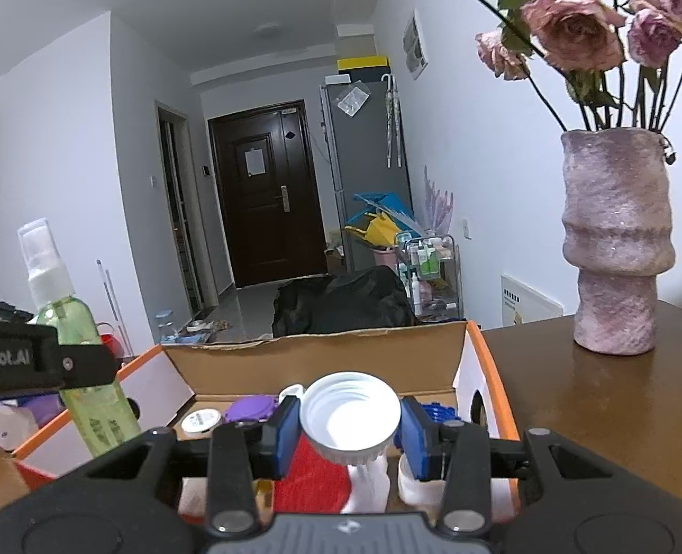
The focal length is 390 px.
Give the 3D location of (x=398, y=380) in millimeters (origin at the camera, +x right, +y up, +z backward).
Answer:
(53, -96, -356)

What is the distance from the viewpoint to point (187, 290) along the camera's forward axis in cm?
344.4

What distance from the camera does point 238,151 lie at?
4.400m

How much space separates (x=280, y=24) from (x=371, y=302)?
3268 millimetres

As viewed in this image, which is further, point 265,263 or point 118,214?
point 265,263

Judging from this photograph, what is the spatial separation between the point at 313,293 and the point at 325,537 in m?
1.433

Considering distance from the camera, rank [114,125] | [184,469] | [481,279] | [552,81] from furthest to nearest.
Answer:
[114,125] → [481,279] → [552,81] → [184,469]

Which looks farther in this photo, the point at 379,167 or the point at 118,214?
the point at 379,167

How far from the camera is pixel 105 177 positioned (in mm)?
2311

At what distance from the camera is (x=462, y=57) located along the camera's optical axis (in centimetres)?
134.2

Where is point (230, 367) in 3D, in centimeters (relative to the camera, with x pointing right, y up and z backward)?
(-11.4, -9.2, -38.8)

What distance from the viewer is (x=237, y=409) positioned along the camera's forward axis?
0.344 meters

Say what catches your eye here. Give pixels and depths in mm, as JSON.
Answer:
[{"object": "purple lid", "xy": [251, 407], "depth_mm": 343}, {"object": "pink vase", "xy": [616, 243], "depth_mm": 316}, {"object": "white screw cap", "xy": [350, 417], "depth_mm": 134}]

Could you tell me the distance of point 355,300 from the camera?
1.447 metres

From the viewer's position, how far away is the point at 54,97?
2146mm

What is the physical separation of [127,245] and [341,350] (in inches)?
99.83

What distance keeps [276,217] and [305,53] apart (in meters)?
2.003

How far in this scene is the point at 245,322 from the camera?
10.773 feet
